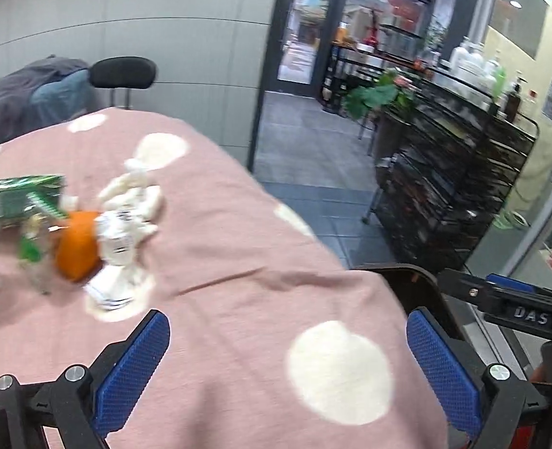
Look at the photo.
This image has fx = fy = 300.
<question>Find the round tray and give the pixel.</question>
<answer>Not in view.</answer>
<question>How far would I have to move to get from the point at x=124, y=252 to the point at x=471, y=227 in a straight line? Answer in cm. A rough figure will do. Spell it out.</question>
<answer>One hundred twenty-seven centimetres.</answer>
